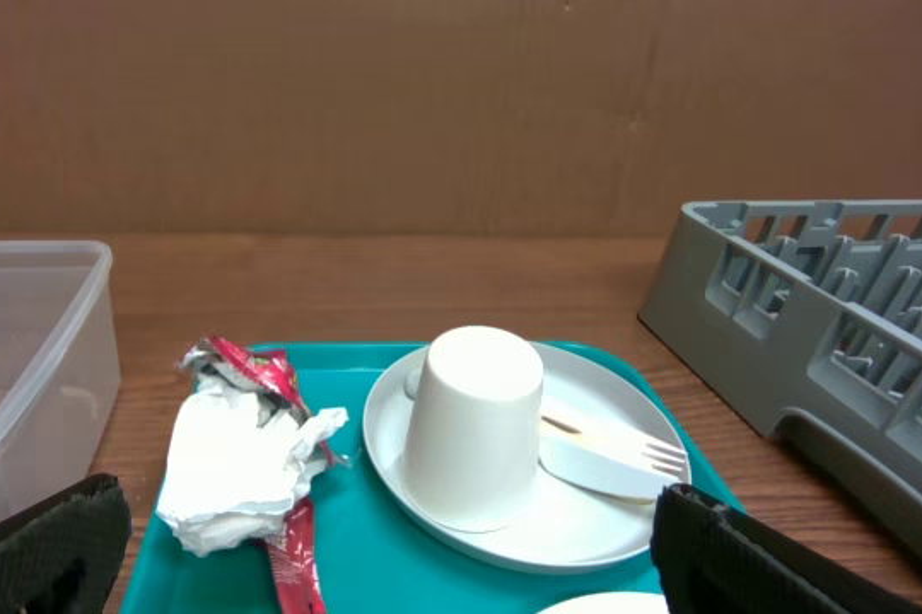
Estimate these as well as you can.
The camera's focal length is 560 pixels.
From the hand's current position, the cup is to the right.
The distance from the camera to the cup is 25.2 cm.
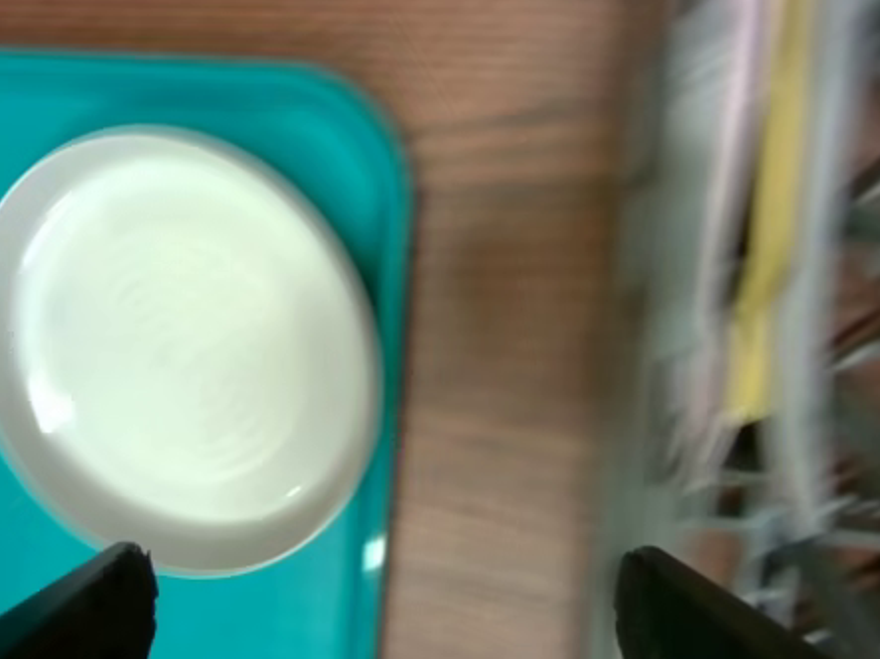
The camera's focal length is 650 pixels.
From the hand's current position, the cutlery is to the right.
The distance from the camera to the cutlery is 18.6 cm.
